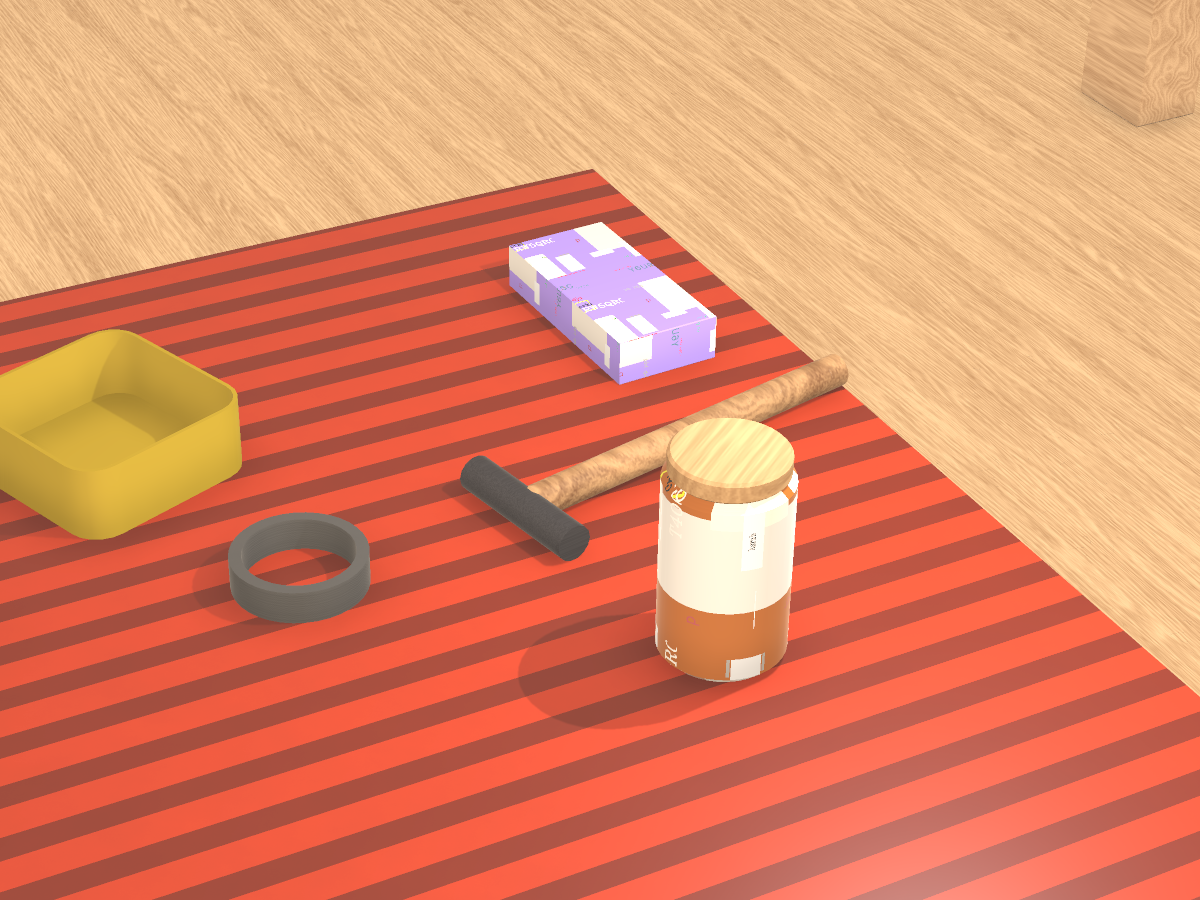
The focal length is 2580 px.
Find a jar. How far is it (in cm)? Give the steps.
Position in the image: (725, 549)
Edges: (722, 681), (731, 418)
Span in pixels = sqrt((731 - 722)**2 + (681 - 418)**2) = 263 px
Actual span ~ 16.6 cm
Depth = focal length * actual span / span in pixels = 2580 * 16.6 / 263 = 162.8 cm
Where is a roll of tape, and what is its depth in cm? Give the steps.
Position in the image: (301, 596)
Edges: (229, 570), (369, 564)
Span in pixels = sqrt((369 - 229)**2 + (570 - 564)**2) = 140 px
Actual span ~ 9.1 cm
Depth = focal length * actual span / span in pixels = 2580 * 9.1 / 140 = 167.7 cm
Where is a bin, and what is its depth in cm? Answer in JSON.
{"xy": [108, 422], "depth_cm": 186.7}
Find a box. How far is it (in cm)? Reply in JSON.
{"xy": [612, 302], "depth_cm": 195.7}
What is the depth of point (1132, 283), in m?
3.842
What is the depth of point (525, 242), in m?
2.036
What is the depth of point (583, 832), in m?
1.505
